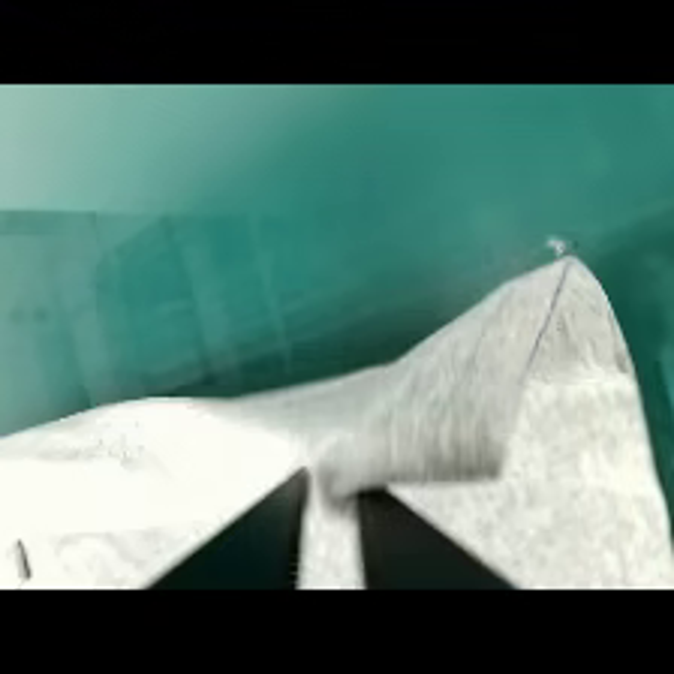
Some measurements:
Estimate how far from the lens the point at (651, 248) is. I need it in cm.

20.4

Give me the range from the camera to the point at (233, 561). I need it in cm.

11.6

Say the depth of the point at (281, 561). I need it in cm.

12.6

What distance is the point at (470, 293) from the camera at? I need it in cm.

24.0

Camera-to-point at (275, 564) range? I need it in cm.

12.2

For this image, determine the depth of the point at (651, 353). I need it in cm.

20.8

